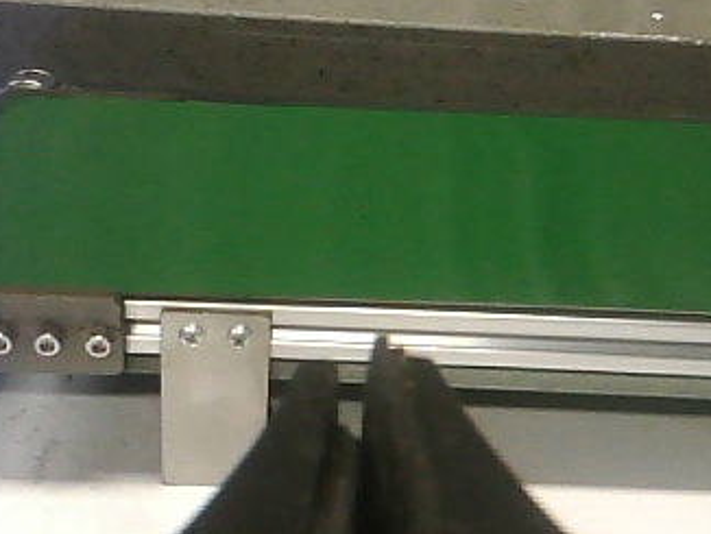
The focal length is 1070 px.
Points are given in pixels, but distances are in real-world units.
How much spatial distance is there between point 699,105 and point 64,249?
0.310 m

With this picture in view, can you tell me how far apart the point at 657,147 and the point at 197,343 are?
216 millimetres

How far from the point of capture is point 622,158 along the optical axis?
0.427m

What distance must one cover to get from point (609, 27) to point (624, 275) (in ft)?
0.622

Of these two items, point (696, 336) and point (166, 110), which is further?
point (166, 110)

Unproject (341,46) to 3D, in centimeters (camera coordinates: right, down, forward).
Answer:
(-0.7, -10.2, 48.9)

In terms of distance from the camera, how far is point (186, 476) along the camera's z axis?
0.354m

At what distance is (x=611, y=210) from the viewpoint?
390mm

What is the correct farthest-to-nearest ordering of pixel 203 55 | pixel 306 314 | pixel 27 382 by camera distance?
pixel 203 55 → pixel 27 382 → pixel 306 314

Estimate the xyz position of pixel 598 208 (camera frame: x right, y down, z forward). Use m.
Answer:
(0.089, -0.022, 0.391)

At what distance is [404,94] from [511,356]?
0.200 metres

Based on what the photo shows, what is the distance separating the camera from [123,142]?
415 millimetres

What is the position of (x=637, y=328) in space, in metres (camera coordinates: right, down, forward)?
(0.088, 0.019, 0.333)

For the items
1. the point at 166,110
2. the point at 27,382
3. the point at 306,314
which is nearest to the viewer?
the point at 306,314

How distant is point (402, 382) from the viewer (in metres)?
0.114

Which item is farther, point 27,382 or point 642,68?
point 642,68

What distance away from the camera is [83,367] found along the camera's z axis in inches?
12.81

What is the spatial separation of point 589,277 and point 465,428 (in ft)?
0.833

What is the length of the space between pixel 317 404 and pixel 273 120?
0.337 meters

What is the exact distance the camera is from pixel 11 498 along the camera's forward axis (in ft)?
1.137

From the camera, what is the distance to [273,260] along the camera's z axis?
1.138 ft

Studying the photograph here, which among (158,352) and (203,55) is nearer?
(158,352)

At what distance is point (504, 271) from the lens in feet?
1.148
